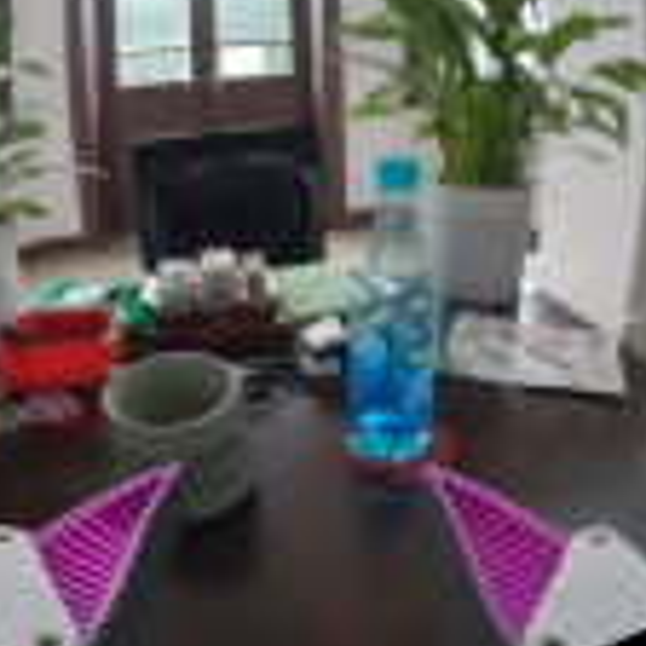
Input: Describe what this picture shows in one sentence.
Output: A gripper with two purple ribbed fingers faces a dark table holding a grey-green cup, a bottle with blue on it, potted plants and assorted small items, with a black chair behind.
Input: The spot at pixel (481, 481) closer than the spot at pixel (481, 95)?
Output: yep
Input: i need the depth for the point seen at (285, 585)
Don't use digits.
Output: eleven inches
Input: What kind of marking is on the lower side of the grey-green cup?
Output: It has rows of short, dark, slanted marks.
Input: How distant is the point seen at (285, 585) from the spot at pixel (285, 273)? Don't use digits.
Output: seventeen inches
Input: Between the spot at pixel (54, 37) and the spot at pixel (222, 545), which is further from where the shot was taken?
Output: the spot at pixel (54, 37)
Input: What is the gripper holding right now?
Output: Nothing
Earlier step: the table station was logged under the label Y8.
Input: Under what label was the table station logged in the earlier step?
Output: The table station was logged under the label Y8.
